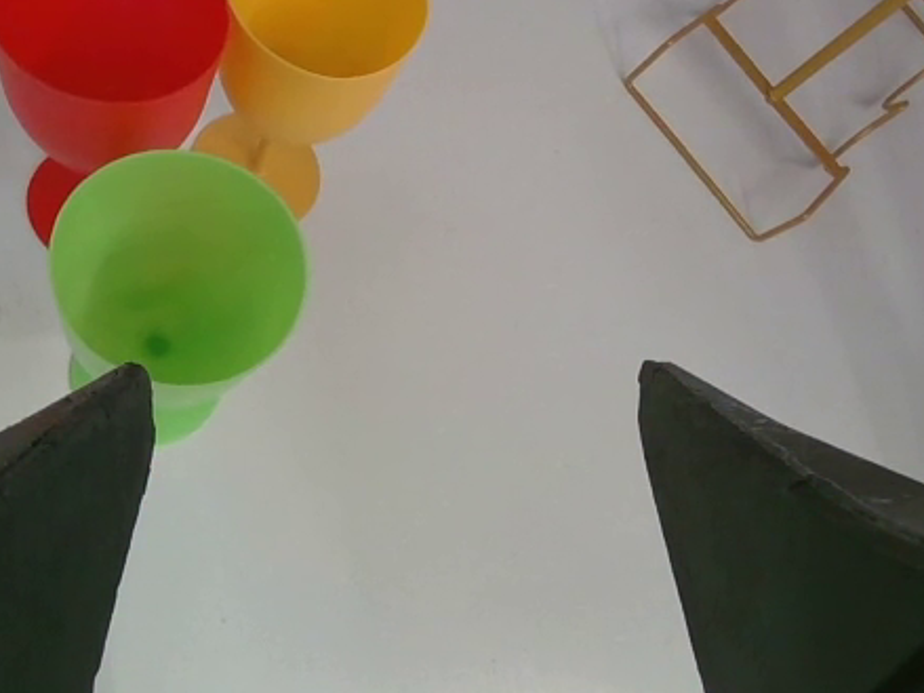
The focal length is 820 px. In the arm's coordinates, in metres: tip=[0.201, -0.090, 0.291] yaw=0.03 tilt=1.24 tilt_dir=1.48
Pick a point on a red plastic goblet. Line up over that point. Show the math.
Red plastic goblet: pixel (108, 17)
Where the gripper would land: (211, 506)
Offset right in the image ~ -0.070 m
Offset up in the image ~ 0.181 m
Image right, in the arm's axes = (cos(yaw), sin(yaw)) = (cos(0.03), sin(0.03)) = (1.000, 0.030)
Image up, in the arm's axes = (-sin(yaw), cos(yaw)) = (-0.030, 1.000)
Move = offset right * image right + offset up * image up = -0.070 * (1.000, 0.030) + 0.181 * (-0.030, 1.000) = (-0.075, 0.179) m
Target = tip + move = (0.201, -0.090) + (-0.075, 0.179) = (0.126, 0.089) m
Distance to move = sqrt((-0.075)**2 + 0.179**2) = 0.194 m
Lined up already (within 0.02 m)? 0.194 >= 0.02, so no
